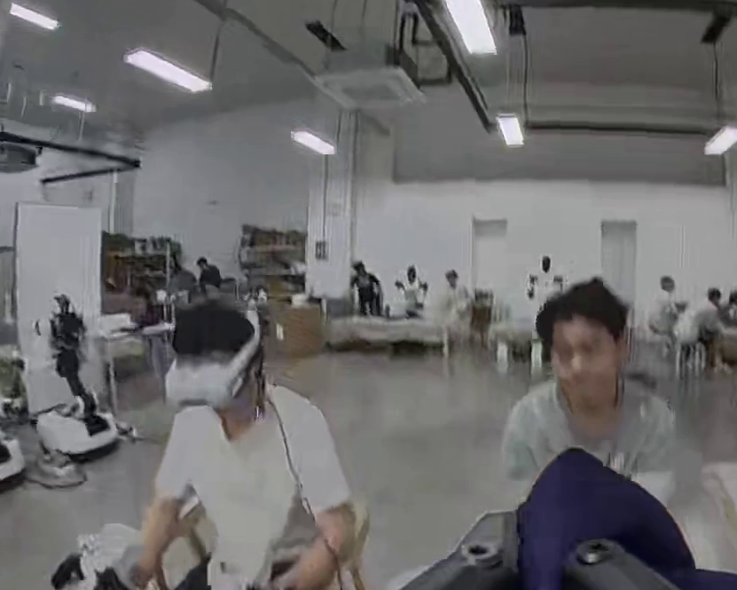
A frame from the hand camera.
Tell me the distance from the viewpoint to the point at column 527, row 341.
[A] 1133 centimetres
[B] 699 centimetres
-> B
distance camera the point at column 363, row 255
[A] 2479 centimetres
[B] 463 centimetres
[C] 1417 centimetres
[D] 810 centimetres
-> D
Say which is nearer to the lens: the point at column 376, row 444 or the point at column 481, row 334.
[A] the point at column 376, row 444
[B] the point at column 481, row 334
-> A
